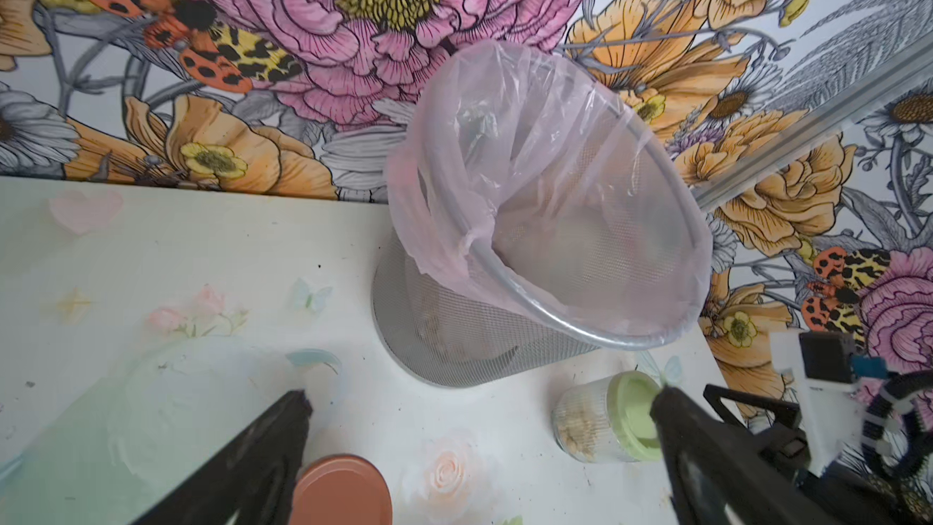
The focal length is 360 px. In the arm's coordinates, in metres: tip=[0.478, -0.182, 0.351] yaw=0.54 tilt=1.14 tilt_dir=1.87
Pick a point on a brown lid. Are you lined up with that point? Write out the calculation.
Brown lid: pixel (340, 494)
Where the gripper would land, going straight down: (345, 457)
Offset right in the picture ≈ 0.002 m
Offset up in the picture ≈ -0.021 m
Picture right, in the arm's axes = (cos(yaw), sin(yaw)) = (cos(0.54), sin(0.54)) = (0.858, 0.514)
Picture up, in the arm's axes = (-sin(yaw), cos(yaw)) = (-0.514, 0.858)
Move = offset right * picture right + offset up * picture up = 0.002 * (0.858, 0.514) + (-0.021) * (-0.514, 0.858) = (0.013, -0.017) m
Target = tip + move = (0.478, -0.182) + (0.013, -0.017) = (0.491, -0.199) m
Distance to move = sqrt(0.013^2 + (-0.017)^2) = 0.021 m
Lined up (within 0.02 m)? 0.021 >= 0.02, so no
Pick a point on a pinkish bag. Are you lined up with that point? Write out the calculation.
Pinkish bag: pixel (549, 218)
Where the gripper would land, going straight down: (345, 457)
Offset right in the picture ≈ 0.192 m
Offset up in the picture ≈ 0.241 m
Picture right, in the arm's axes = (cos(yaw), sin(yaw)) = (cos(0.54), sin(0.54)) = (0.858, 0.514)
Picture up, in the arm's axes = (-sin(yaw), cos(yaw)) = (-0.514, 0.858)
Move = offset right * picture right + offset up * picture up = 0.192 * (0.858, 0.514) + 0.241 * (-0.514, 0.858) = (0.041, 0.305) m
Target = tip + move = (0.478, -0.182) + (0.041, 0.305) = (0.519, 0.123) m
Distance to move = sqrt(0.041^2 + 0.305^2) = 0.308 m
Lined up (within 0.02 m)? 0.308 >= 0.02, so no
